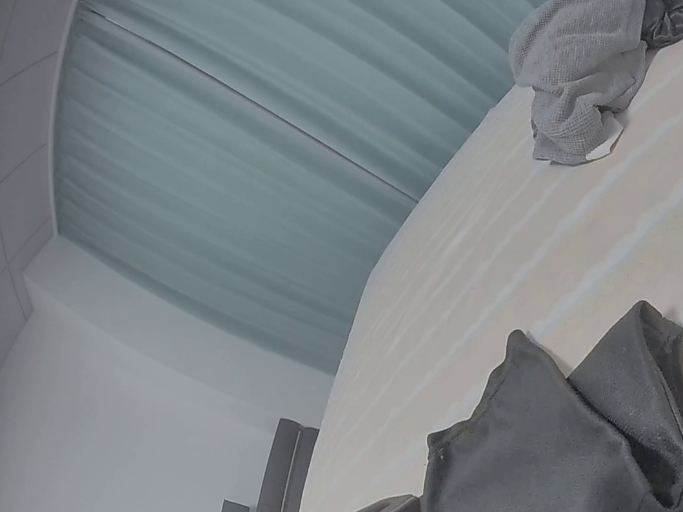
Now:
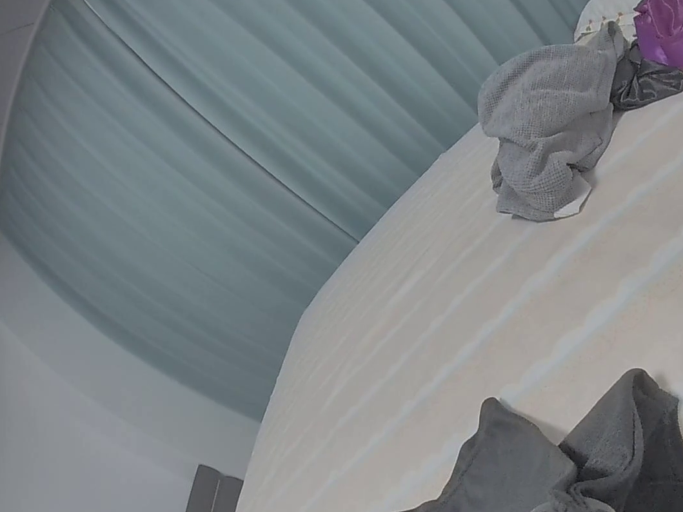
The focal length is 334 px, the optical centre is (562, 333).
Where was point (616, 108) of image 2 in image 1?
[649, 46]
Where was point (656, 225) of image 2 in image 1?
[679, 159]
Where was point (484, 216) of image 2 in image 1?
[526, 164]
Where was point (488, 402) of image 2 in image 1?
[514, 334]
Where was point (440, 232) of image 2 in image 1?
[488, 184]
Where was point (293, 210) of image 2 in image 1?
[353, 177]
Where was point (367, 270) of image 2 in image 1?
[424, 226]
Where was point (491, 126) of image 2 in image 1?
[523, 76]
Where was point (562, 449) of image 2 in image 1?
[571, 378]
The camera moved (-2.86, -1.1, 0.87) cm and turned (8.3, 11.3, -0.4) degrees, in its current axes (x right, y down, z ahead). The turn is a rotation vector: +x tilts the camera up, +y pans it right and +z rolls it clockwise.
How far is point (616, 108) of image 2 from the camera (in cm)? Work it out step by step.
In image 1: (649, 46)
Lens distortion: too large to triangulate
Estimated depth ≈ 36.4 cm
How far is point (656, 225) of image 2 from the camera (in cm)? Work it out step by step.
In image 1: (679, 159)
Lens distortion: too large to triangulate
Estimated depth ≈ 22.6 cm
